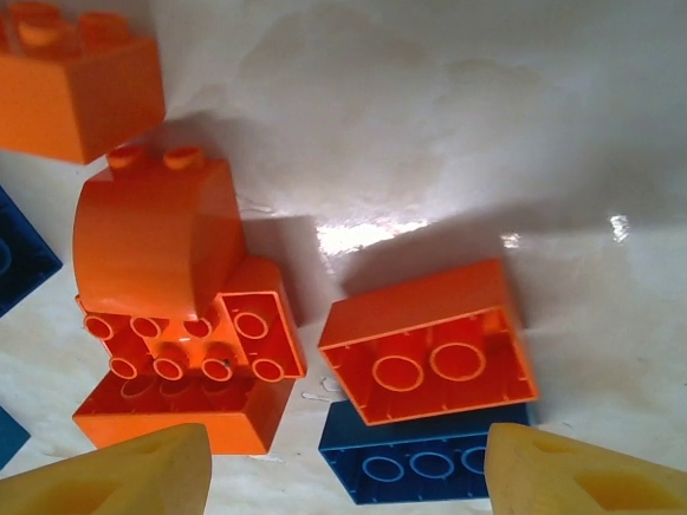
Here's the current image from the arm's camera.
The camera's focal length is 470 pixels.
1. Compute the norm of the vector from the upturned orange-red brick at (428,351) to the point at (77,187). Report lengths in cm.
Best guess: 11.0 centimeters.
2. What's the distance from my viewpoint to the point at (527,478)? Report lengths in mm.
About 73 millimeters.
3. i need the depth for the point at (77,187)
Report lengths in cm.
Its depth is about 13.5 centimeters.
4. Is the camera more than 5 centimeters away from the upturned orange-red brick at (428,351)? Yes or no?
Yes.
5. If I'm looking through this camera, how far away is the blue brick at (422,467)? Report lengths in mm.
It's roughly 141 millimeters from the lens.
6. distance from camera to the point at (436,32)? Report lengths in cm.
Somewhere near 9.6 centimeters.
